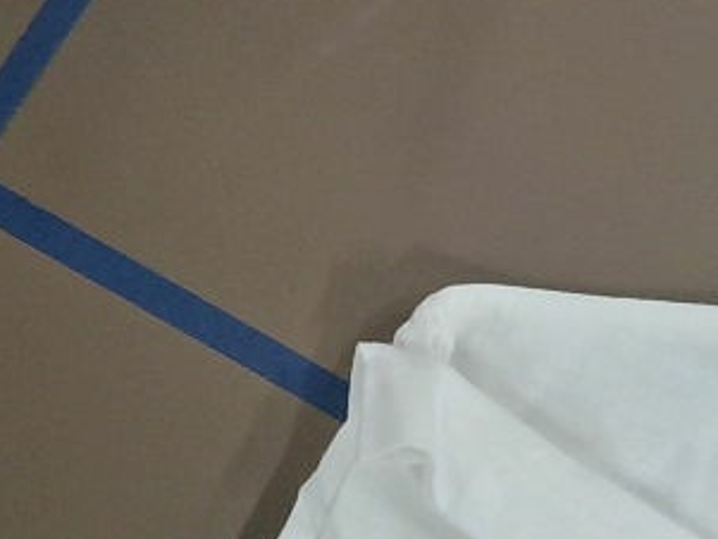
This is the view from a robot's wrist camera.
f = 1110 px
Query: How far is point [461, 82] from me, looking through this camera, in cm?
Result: It's 30.3 cm away.
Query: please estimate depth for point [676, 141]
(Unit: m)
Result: The depth is 0.306 m.
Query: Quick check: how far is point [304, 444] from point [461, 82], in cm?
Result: Estimated: 10.6 cm.
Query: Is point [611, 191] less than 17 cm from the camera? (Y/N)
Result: N
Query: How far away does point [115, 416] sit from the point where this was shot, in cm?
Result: Close to 29.2 cm.
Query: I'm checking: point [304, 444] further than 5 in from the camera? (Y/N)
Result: Y
